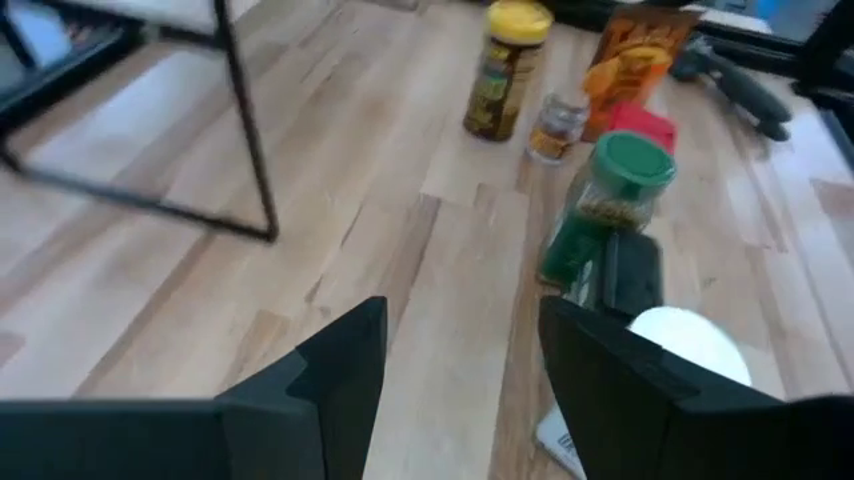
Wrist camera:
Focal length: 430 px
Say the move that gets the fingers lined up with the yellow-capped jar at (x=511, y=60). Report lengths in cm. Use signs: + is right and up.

[5.2, 7.5]

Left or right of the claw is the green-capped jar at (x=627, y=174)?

right

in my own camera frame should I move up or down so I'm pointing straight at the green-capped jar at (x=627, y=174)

up

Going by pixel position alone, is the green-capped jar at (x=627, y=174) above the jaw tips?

yes

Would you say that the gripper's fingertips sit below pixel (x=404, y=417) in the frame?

no

